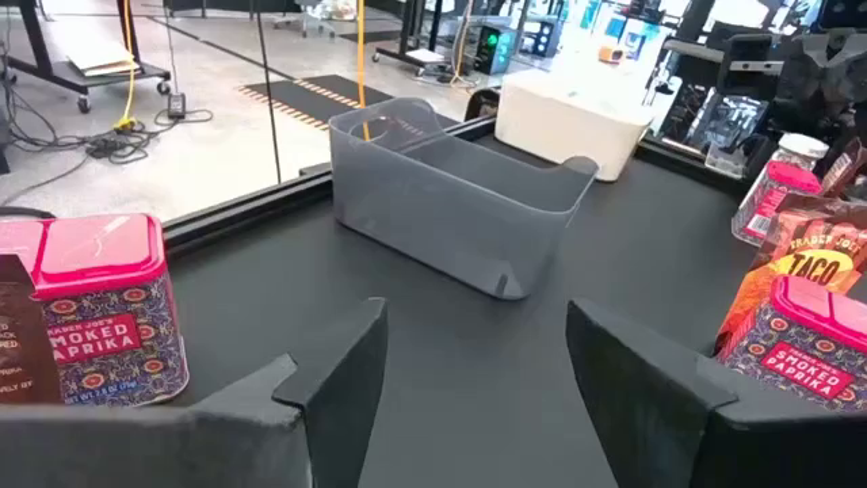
How big is the sideways gap from the hand to the pink pack located at (95, 256), and which way, in centimeters? Number only. Count left as positive.
+14.4
how far do I still have to push forward to be even with the pink pack located at (95, 256)
Give it in centimeters. Number only.
6.2
